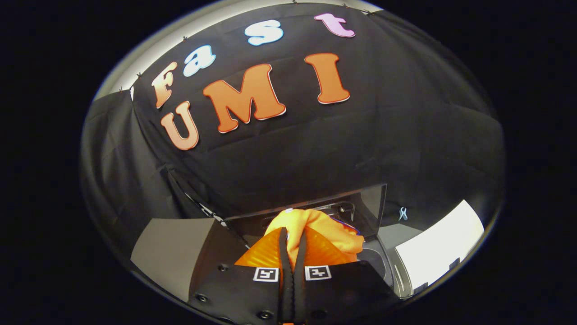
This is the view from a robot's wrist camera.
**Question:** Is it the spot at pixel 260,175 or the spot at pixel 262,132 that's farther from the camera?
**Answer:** the spot at pixel 260,175

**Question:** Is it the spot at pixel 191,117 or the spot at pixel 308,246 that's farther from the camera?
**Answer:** the spot at pixel 191,117

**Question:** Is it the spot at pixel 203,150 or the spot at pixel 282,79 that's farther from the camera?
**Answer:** the spot at pixel 203,150

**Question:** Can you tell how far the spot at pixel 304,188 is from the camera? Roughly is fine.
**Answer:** 36 in

